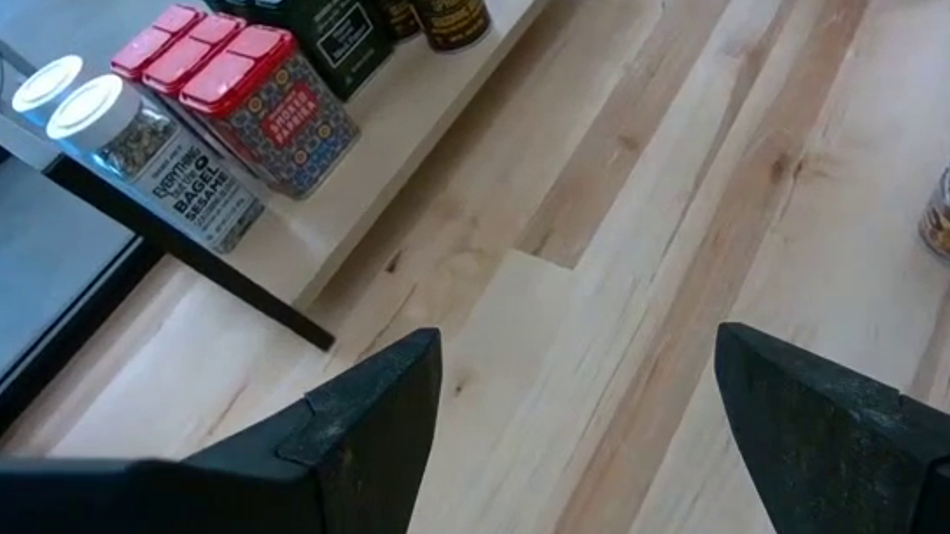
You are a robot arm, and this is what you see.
Does the white-lidded jar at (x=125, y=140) need to be pushed right or left to be horizontally centred in the photo?
Answer:
right
which way vertically in the image should the gripper go to move toward the white-lidded jar, down or up?
Answer:
up
